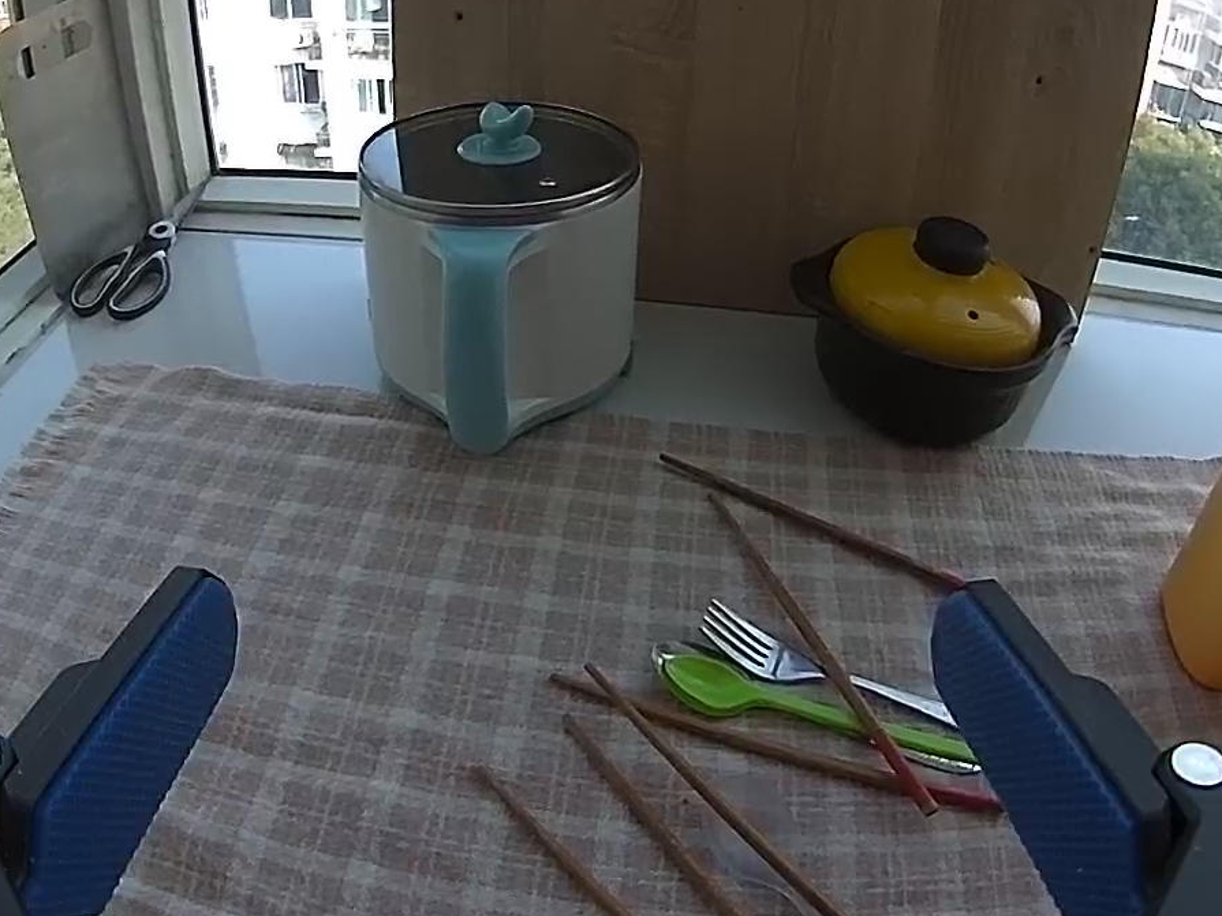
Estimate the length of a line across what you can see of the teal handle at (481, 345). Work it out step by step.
Real span ≈ 12.2 cm
Opposite edges: (481, 228), (481, 452)
Span in pixels = 452 - 228 = 224 px
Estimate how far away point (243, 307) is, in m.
0.625
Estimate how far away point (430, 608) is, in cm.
40.3
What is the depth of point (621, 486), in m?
0.478
